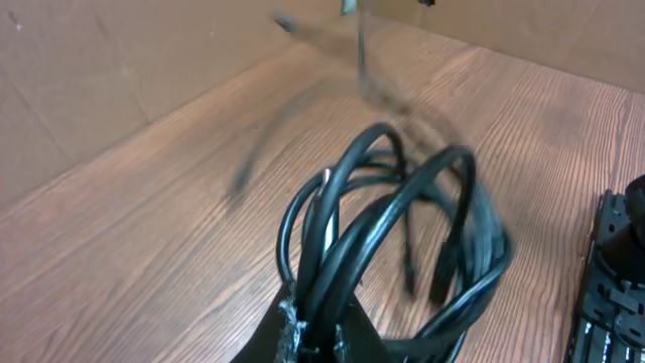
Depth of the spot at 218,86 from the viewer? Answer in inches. ~29.1 inches.
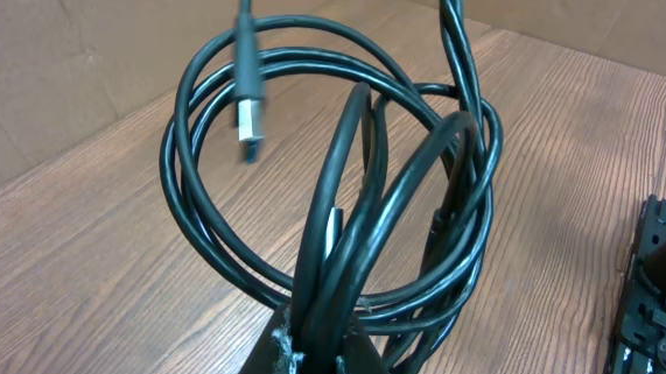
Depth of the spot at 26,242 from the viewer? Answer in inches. ~18.3 inches.
